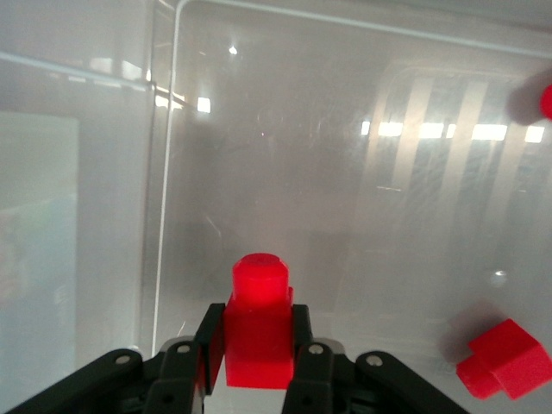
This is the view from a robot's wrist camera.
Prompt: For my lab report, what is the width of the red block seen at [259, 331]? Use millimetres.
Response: I'd put it at 30mm.

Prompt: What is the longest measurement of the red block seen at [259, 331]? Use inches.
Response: I'd put the red block seen at [259, 331] at 2.4in.

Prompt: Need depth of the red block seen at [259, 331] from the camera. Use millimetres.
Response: Approximately 145mm.

